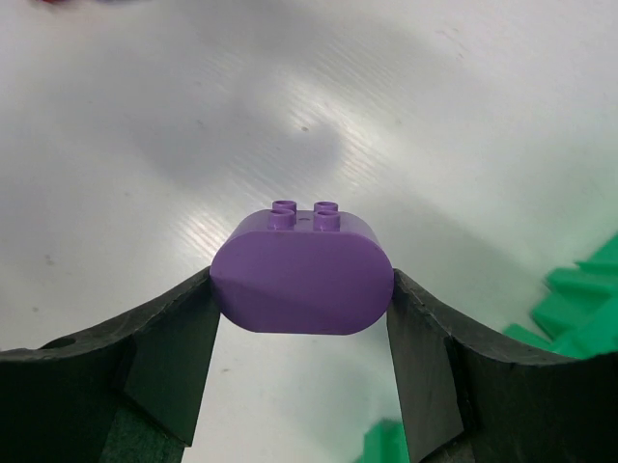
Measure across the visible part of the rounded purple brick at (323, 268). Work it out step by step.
Real size ~ 6.0 cm
Opposite edges: (211, 265), (392, 270)
Size in pixels = sqrt((392 - 211)**2 + (270 - 265)**2) = 181 px
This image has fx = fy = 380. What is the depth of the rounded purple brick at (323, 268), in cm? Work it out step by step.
Distance from the camera = focal length * real size / size in pixels = 380 * 6.0 / 181 = 12.6 cm
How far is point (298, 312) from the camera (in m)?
0.13
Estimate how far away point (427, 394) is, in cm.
8.9
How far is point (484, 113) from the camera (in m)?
0.25
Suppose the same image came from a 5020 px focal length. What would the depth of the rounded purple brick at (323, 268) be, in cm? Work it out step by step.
Distance from the camera = focal length * real size / size in pixels = 5020 * 6.0 / 181 = 166.4 cm
